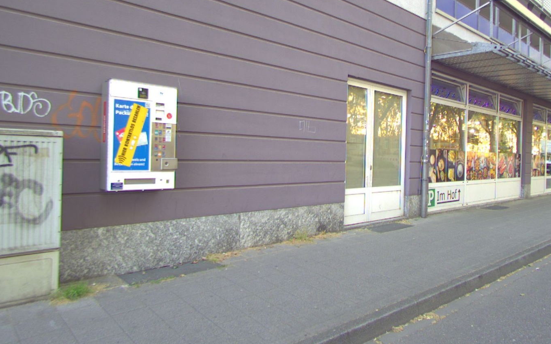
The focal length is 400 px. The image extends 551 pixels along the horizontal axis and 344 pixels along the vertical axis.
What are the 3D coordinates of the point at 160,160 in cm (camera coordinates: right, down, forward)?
(-116, -11, 416)

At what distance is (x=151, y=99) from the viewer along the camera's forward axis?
413 centimetres

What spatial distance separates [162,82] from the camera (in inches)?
175

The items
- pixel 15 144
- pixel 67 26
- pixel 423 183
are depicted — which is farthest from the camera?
pixel 423 183

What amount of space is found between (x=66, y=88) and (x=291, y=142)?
285cm

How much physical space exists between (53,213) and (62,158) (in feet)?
1.86

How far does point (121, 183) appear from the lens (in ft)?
12.9

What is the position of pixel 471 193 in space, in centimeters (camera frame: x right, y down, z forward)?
(489, 52, 980)

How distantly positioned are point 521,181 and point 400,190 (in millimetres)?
6665

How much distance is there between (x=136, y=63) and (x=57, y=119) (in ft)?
3.08

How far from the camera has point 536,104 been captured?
13.1 meters

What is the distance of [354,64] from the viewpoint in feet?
21.3

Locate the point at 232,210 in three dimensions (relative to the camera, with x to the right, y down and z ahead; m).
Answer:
(-0.53, 0.46, 5.14)

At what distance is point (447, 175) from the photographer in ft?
29.5

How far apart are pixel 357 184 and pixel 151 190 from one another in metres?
3.72

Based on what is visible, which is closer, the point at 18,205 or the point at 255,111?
the point at 18,205

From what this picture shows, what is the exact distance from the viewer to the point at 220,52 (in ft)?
16.1

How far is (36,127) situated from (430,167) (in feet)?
23.2

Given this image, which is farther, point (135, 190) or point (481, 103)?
point (481, 103)

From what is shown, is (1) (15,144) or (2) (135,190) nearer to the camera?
(1) (15,144)

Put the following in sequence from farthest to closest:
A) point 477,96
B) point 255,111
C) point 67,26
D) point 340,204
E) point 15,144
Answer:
point 477,96 > point 340,204 > point 255,111 > point 67,26 > point 15,144

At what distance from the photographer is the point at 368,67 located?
676 cm

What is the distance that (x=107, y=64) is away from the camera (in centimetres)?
408
